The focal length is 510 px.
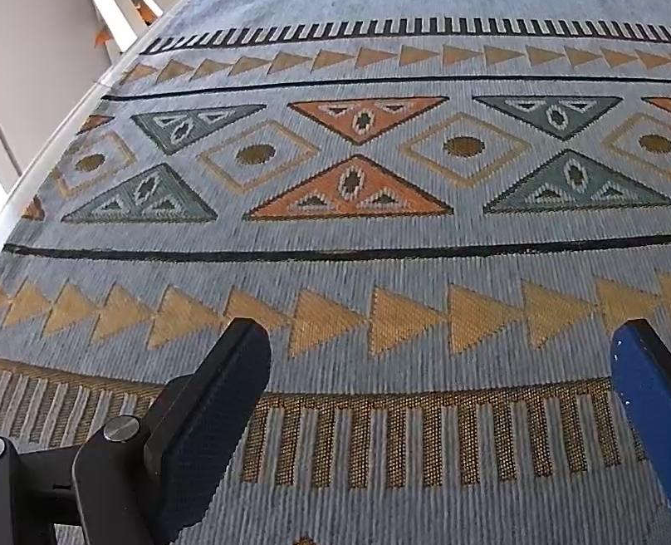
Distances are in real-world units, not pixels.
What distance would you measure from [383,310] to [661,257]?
4.29 inches

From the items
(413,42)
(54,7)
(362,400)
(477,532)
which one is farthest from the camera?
(54,7)

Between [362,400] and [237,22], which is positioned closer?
[362,400]

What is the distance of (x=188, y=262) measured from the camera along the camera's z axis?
0.199m

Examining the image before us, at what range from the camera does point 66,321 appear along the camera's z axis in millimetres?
186

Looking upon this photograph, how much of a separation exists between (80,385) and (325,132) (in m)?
0.160

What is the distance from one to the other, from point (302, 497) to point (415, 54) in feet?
0.825

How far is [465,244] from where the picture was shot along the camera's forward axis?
18.6 centimetres

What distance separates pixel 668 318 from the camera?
0.151 metres

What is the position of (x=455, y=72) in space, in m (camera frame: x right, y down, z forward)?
(0.066, -0.112, 0.266)

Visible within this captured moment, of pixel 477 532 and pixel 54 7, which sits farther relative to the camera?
pixel 54 7

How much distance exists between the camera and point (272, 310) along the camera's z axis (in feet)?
0.589

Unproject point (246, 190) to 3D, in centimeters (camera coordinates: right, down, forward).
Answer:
(-4.0, -3.5, 22.2)

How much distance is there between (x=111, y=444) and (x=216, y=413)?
0.022 meters

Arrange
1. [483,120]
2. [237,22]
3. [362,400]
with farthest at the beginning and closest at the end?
[237,22] > [483,120] > [362,400]

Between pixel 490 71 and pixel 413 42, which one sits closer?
pixel 490 71

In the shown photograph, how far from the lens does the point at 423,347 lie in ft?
0.531

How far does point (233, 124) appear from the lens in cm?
25.7

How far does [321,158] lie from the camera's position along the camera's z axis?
23.0cm

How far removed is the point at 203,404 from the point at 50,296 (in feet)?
0.473

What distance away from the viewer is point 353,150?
23.0 cm

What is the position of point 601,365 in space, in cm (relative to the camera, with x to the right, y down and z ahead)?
(8.3, 3.3, 14.6)
